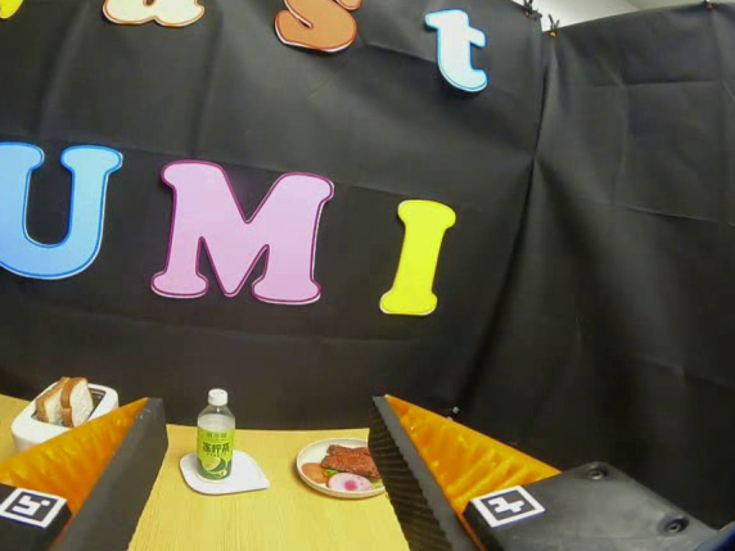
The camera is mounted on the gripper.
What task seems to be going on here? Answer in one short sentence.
A two-fingered gripper seems to be getting ready to handle breakfast items on a table.
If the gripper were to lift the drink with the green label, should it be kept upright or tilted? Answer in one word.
Upright
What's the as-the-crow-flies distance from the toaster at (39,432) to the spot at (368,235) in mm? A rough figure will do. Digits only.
753
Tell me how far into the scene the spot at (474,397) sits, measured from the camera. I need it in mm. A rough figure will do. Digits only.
1142
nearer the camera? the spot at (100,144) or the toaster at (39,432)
toaster at (39,432)
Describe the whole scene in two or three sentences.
A gripper with two orange and black fingers is held open in front of a pale wooden surface, where a white toaster with bread, a bottle on a white coaster and a plate of food are set out. Behind them hangs a black cloth backdrop decorated with large colourful letters, including a blue U, a pink M and a yellow I.
